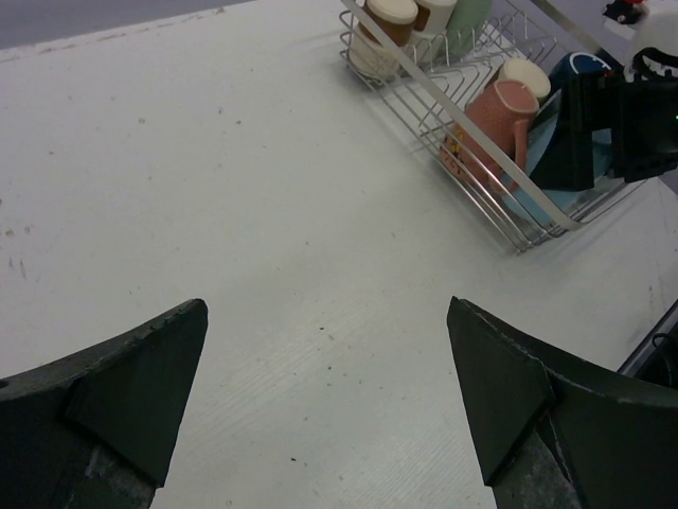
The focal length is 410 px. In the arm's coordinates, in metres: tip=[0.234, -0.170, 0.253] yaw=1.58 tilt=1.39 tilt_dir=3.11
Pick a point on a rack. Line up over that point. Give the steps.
Rack: at (413, 74)
Going straight down, the gripper lands at: (272, 430)
Offset right in the picture ≈ 0.117 m
Offset up in the picture ≈ 0.359 m
Picture right, in the arm's axes = (cos(yaw), sin(yaw)) = (cos(1.58), sin(1.58)) = (-0.009, 1.000)
Picture up, in the arm's axes = (-sin(yaw), cos(yaw)) = (-1.000, -0.009)
Move = offset right * picture right + offset up * picture up = 0.117 * (-0.009, 1.000) + 0.359 * (-1.000, -0.009) = (-0.360, 0.114) m
Goal = tip + move = (0.234, -0.170) + (-0.360, 0.114) = (-0.126, -0.056) m
Distance to move = sqrt((-0.360)^2 + 0.114^2) = 0.378 m
Lined up already (within 0.02 m)? 0.378 >= 0.02, so no
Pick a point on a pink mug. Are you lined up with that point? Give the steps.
Pink mug: at (504, 110)
Going straight down, the gripper lands at: (272, 430)
Offset right in the picture ≈ 0.204 m
Offset up in the picture ≈ 0.296 m
Picture right, in the arm's axes = (cos(yaw), sin(yaw)) = (cos(1.58), sin(1.58)) = (-0.009, 1.000)
Picture up, in the arm's axes = (-sin(yaw), cos(yaw)) = (-1.000, -0.009)
Move = offset right * picture right + offset up * picture up = 0.204 * (-0.009, 1.000) + 0.296 * (-1.000, -0.009) = (-0.298, 0.201) m
Goal = tip + move = (0.234, -0.170) + (-0.298, 0.201) = (-0.064, 0.031) m
Distance to move = sqrt((-0.298)^2 + 0.201^2) = 0.359 m
Lined up (within 0.02 m)? 0.359 >= 0.02, so no
